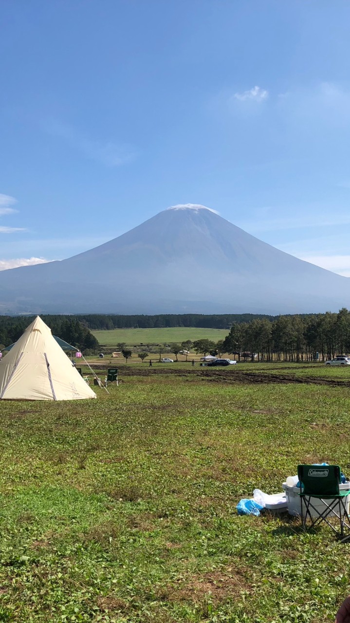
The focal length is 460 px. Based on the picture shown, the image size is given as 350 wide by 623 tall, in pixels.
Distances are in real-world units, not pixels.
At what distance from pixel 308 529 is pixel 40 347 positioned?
2129 cm

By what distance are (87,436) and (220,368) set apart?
1755 inches

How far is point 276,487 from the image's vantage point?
10242mm

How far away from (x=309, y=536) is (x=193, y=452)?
6437 millimetres

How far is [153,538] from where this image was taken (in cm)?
746

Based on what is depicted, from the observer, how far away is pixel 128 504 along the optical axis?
9.19 meters

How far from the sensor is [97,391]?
31.4 meters

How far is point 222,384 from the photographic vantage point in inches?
1476

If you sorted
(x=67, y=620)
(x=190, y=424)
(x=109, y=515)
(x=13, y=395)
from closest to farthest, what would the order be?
(x=67, y=620), (x=109, y=515), (x=190, y=424), (x=13, y=395)

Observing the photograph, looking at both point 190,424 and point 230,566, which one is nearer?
point 230,566

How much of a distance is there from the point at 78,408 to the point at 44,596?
17718 mm

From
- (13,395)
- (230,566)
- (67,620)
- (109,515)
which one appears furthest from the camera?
(13,395)

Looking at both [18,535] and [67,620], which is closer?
[67,620]

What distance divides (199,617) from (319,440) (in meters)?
10.8

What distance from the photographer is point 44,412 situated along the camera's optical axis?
21.8m

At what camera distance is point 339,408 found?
2289 cm

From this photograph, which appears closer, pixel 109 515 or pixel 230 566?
pixel 230 566

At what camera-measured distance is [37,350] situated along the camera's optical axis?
86.6 feet

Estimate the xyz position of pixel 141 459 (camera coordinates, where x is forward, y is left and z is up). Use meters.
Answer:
(12.91, 0.92, -4.13)

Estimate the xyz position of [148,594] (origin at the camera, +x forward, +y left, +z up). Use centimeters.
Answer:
(573, 32, -350)

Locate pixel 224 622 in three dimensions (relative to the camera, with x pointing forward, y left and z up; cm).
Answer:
(518, -55, -347)

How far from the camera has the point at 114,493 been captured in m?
9.88

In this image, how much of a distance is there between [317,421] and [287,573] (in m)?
13.8
